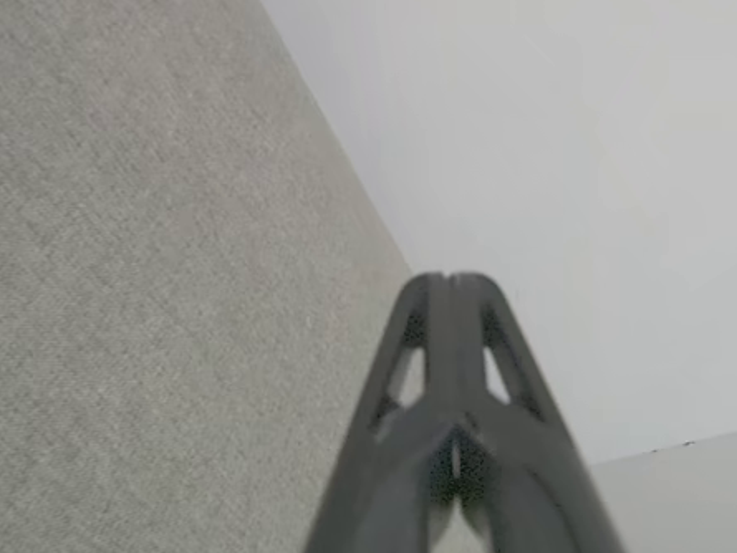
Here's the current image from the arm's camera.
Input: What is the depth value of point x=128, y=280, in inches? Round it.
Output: 10in or so.
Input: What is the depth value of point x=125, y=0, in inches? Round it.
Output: 12in or so.
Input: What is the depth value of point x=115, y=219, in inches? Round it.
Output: 10in or so.
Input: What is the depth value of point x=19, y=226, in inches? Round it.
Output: 9in or so.
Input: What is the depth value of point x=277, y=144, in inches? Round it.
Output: 15in or so.
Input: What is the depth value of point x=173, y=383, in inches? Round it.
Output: 10in or so.
